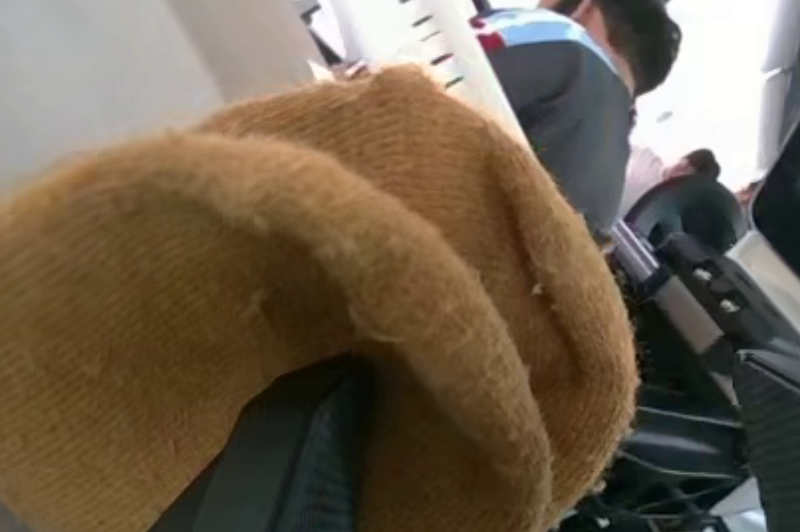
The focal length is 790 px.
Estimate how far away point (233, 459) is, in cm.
7.6
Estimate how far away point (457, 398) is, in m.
0.082
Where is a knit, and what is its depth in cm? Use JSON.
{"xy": [74, 348], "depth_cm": 8.9}
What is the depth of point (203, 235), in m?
0.084
